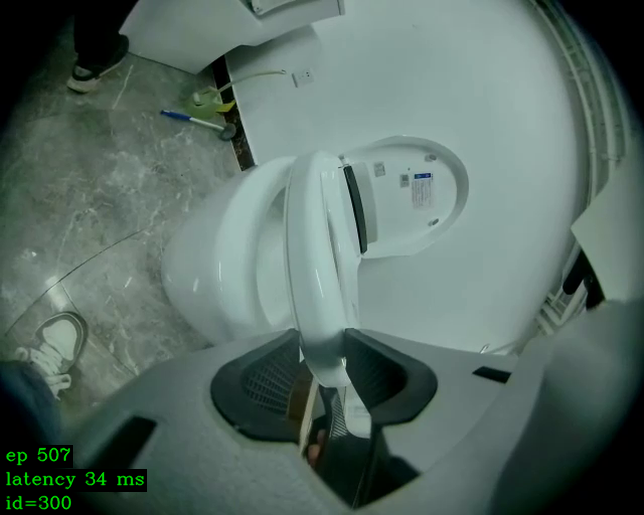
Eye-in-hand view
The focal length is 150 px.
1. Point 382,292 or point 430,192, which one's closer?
Point 430,192
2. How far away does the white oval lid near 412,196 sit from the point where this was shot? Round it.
20 inches
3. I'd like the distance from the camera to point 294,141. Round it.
22 inches
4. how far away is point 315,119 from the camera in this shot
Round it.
19 inches
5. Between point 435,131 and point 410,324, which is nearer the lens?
Point 435,131
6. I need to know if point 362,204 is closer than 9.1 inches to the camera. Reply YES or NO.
NO
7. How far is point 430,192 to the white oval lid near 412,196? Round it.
3 inches
